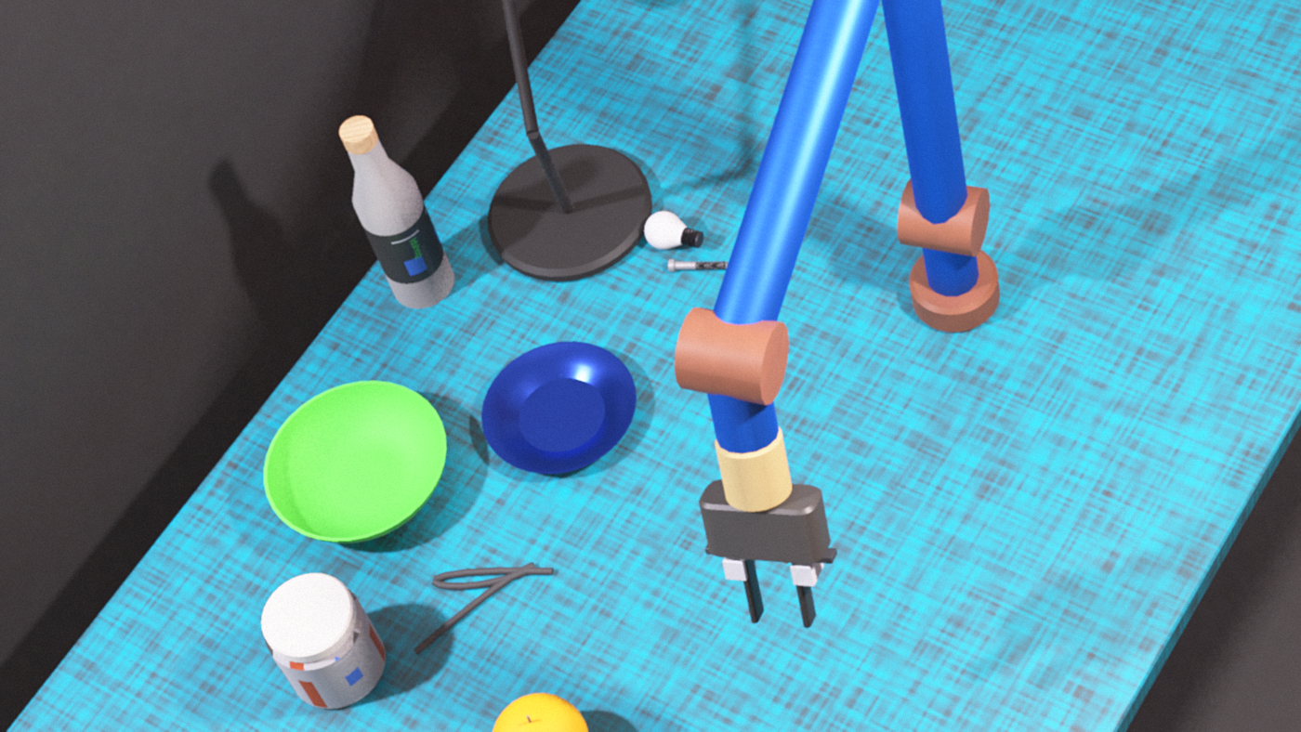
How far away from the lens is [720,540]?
1.906 metres

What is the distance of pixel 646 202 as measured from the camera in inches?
94.80

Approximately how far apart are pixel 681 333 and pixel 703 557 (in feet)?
1.406

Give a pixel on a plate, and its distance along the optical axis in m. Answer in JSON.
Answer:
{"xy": [558, 407], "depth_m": 2.308}

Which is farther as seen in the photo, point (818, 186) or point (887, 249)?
point (887, 249)

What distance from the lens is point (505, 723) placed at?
2062mm

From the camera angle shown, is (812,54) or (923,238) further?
(923,238)

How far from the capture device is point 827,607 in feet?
7.034

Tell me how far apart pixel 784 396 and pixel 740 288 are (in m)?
0.474

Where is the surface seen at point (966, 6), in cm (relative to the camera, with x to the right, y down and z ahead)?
(31.0, -35.3, 249.3)

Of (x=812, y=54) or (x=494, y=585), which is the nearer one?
(x=812, y=54)

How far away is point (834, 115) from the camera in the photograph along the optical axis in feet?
5.994

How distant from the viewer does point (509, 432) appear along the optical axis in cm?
229.6

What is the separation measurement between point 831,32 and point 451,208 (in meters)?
0.728

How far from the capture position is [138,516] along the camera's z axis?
252.1cm

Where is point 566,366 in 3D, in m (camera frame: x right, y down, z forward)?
(-0.077, 0.000, 2.326)

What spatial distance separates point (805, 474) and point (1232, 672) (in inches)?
33.88

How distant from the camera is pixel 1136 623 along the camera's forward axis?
208.2 centimetres
